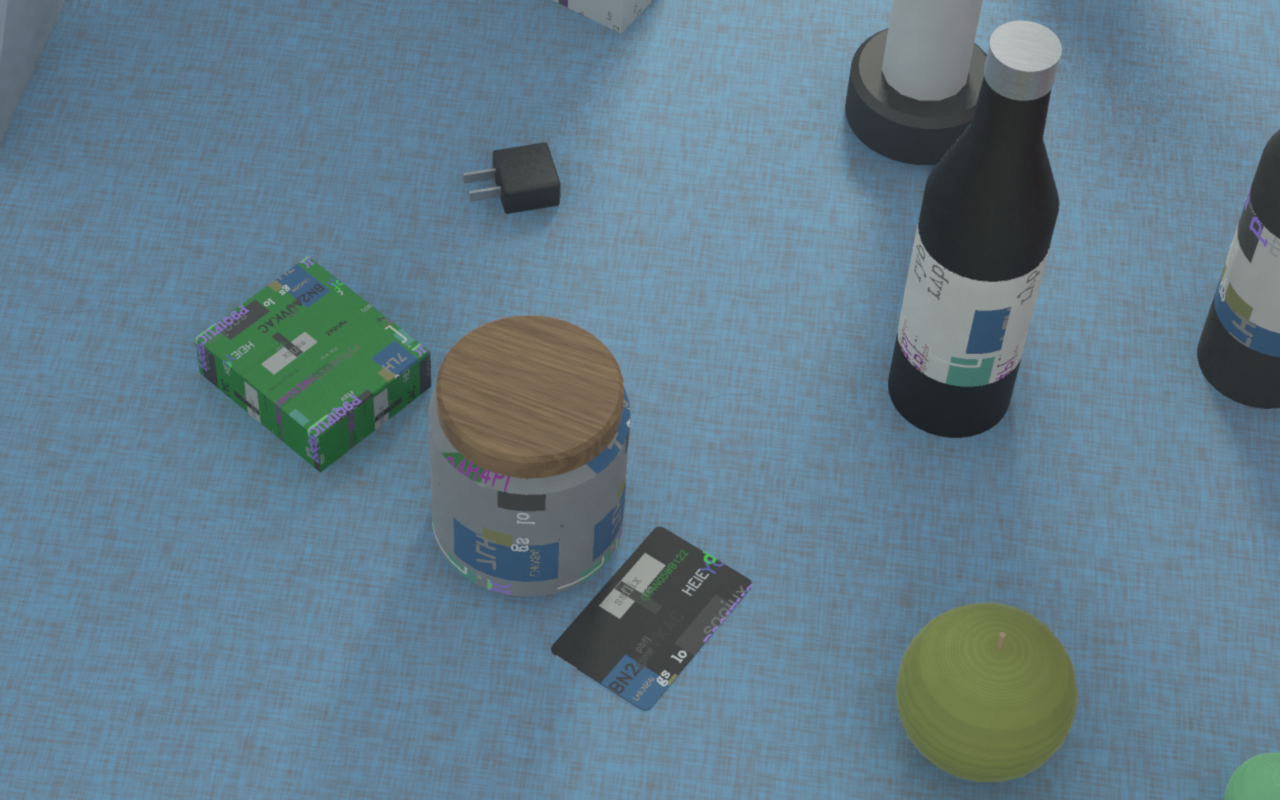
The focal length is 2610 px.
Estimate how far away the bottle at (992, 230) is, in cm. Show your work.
Physical size ≈ 5.9 cm
Endpoints: (920, 212), (1049, 245)
Apparent size = √((1049 - 920)² + (245 - 212)²) = 133 px
Distance = focal length · physical size / apparent size = 2610 · 5.9 / 133 = 115.8 cm
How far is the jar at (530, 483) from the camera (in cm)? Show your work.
Physical size ≈ 12.7 cm
Endpoints: (530, 315), (530, 595)
Apparent size = 595 - 315 = 280 px
Distance = focal length · physical size / apparent size = 2610 · 12.7 / 280 = 118.4 cm
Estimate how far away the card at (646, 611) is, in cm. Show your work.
Physical size ≈ 5.3 cm
Endpoints: (609, 581), (696, 653)
Apparent size = √((696 - 609)² + (653 - 581)²) = 113 px
Distance = focal length · physical size / apparent size = 2610 · 5.3 / 113 = 122.4 cm
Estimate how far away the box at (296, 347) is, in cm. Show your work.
Physical size ≈ 9.0 cm
Endpoints: (243, 303), (386, 421)
Apparent size = √((386 - 243)² + (421 - 303)²) = 185 px
Distance = focal length · physical size / apparent size = 2610 · 9.0 / 185 = 127.0 cm
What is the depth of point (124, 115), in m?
1.356
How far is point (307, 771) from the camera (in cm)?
112.3
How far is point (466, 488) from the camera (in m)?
1.126
